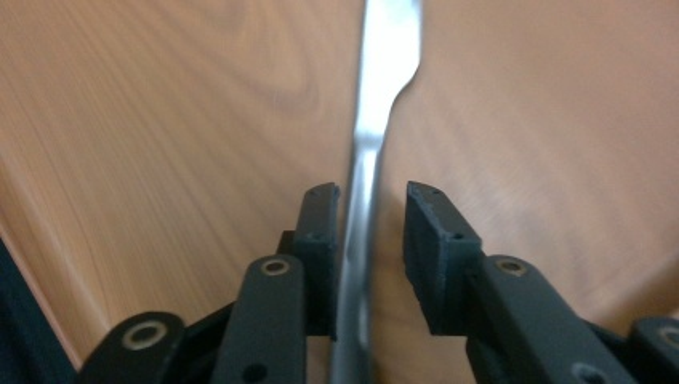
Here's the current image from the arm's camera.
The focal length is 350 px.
measured depth of the surface at 188,18	14.5 centimeters
true distance the knife at 377,120 to the surface at 215,240	7.6 centimeters
the knife at 377,120 z-depth	12.9 centimeters
closest to lens, the surface at 55,220 or the surface at 612,213	the surface at 612,213
measured depth of the surface at 180,135	14.0 centimeters
the surface at 322,172–the surface at 457,360 distance	8.1 centimeters
depth of the surface at 457,360	11.7 centimeters
distance from camera to the surface at 215,240	13.3 centimeters
